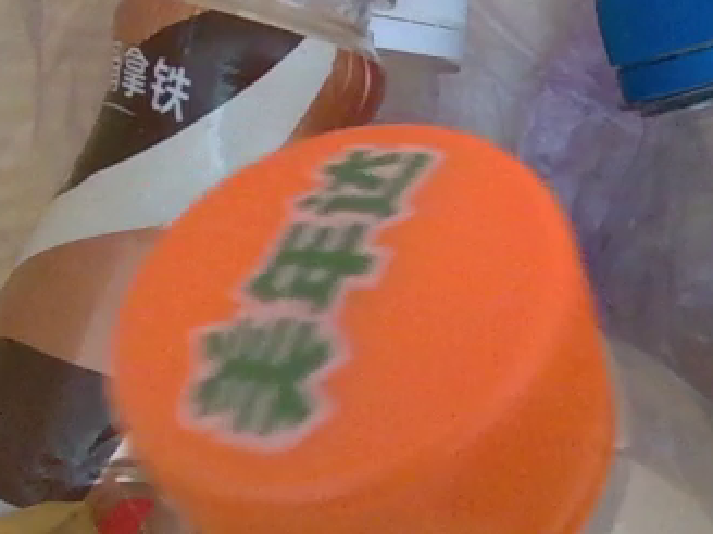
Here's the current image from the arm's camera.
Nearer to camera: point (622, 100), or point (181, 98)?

point (181, 98)

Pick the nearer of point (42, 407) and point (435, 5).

point (42, 407)

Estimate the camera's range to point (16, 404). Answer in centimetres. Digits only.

10.2

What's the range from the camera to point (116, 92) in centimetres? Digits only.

10.7

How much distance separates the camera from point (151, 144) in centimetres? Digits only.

10.2

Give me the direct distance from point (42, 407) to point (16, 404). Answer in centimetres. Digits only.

0.4

